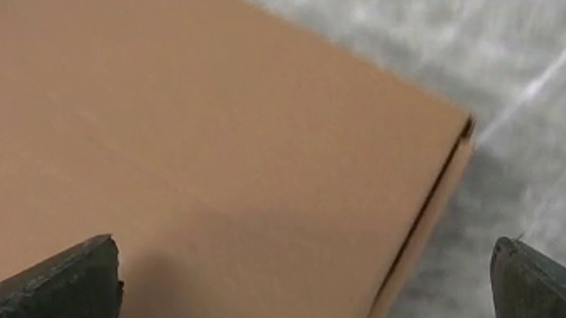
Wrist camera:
**find the forward offset of the plain brown cardboard box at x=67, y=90 from the fingertips along the tool axis
[millimeters]**
55 millimetres.

**Right or left: which way to slide the gripper toward the plain brown cardboard box?**
Left.

